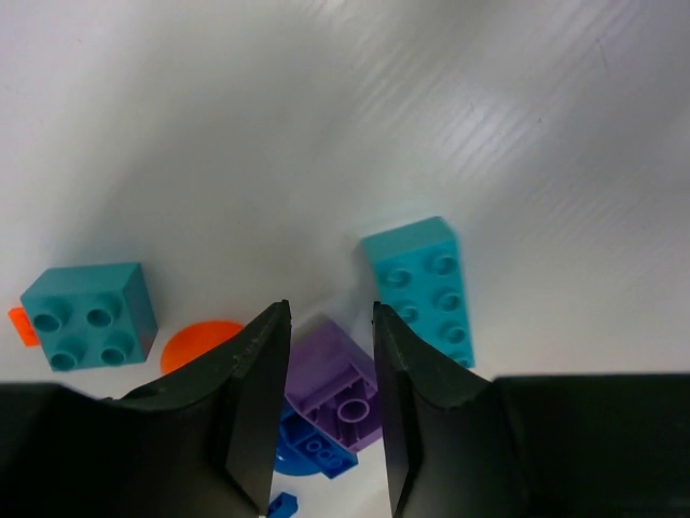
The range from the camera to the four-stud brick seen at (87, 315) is 0.13 meters.
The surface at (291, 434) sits 0.18 meters from the camera.
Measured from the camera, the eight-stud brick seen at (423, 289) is 0.15 meters away.
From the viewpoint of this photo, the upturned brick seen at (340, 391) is 0.16 meters away.
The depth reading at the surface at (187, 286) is 0.16 meters.
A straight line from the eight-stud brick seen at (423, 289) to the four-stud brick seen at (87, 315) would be 0.11 meters long.
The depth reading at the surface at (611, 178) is 0.16 meters.
